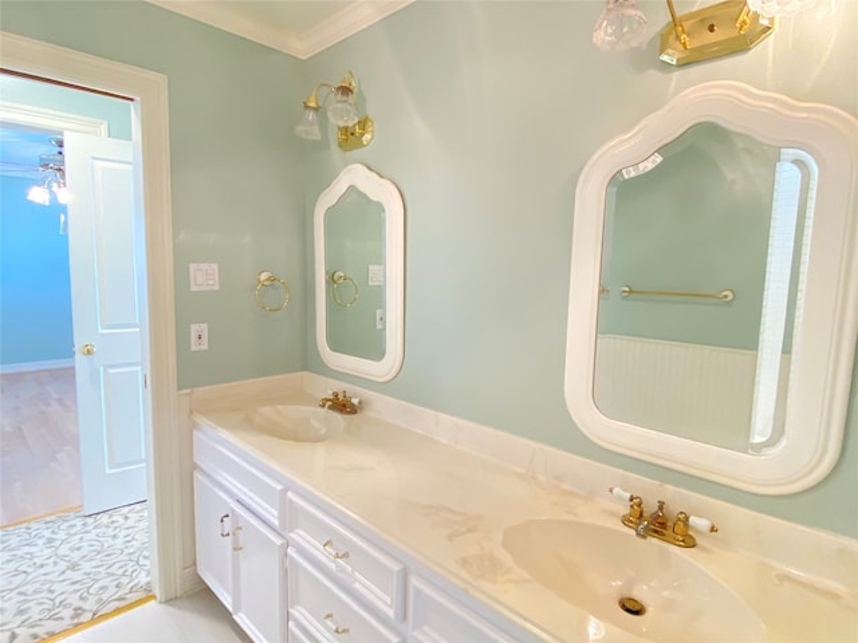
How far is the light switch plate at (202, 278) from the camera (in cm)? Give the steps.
Opposite edges: (189, 277), (219, 277)
True span ≈ 13.0 cm
Span in pixels = 219 − 189 = 30 px
Focal length ≈ 450 px
Depth = focal length × true span / span in pixels = 450 × 13.0 / 30 = 195.0 cm
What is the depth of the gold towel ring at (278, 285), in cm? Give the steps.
Opposite edges: (270, 271), (270, 312)
True span ≈ 19.6 cm
Span in pixels = 312 − 271 = 41 px
Depth = focal length × true span / span in pixels = 450 × 19.6 / 41 = 215.1 cm
